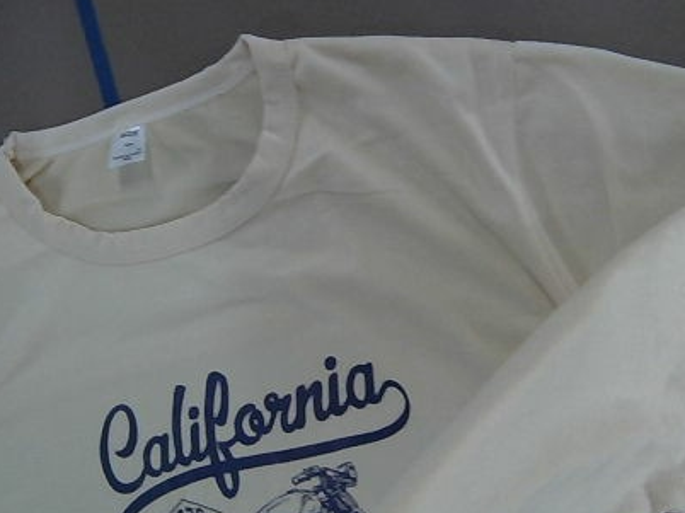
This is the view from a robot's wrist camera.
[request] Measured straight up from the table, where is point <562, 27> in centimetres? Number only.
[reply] 0.0
